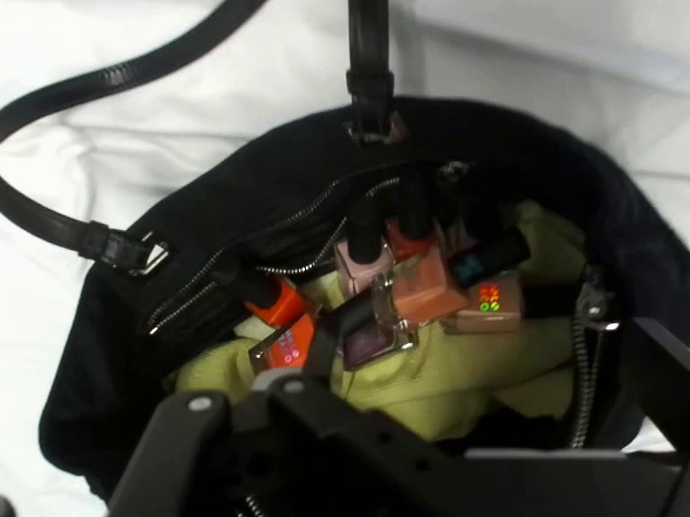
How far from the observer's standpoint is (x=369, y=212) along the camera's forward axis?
0.253 meters

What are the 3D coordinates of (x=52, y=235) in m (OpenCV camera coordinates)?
(-0.119, -0.009, 0.226)

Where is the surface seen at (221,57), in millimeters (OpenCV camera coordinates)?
(-69, -112, 302)

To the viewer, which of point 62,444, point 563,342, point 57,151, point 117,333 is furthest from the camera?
point 57,151

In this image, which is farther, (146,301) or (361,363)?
(361,363)

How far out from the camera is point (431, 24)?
0.900 ft

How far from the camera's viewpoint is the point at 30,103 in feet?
0.913

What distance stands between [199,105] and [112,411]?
173mm

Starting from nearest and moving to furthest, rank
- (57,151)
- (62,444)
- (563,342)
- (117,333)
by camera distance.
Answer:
(62,444) → (117,333) → (563,342) → (57,151)

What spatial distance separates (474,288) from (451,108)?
9.5 cm

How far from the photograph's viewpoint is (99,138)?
13.04 inches

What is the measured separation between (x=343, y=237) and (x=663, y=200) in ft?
0.605

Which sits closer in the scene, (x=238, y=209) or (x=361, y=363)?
(x=238, y=209)

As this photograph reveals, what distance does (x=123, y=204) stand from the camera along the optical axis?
0.349 meters

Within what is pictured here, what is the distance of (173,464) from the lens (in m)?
0.092

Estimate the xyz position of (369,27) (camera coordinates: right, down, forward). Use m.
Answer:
(0.009, -0.084, 0.191)

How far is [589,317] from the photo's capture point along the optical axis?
178 mm

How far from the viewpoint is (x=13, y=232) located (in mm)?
378

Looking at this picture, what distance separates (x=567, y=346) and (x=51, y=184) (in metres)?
0.329

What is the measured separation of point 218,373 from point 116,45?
7.69 inches

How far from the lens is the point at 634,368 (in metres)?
0.147

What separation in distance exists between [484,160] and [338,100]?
114 millimetres
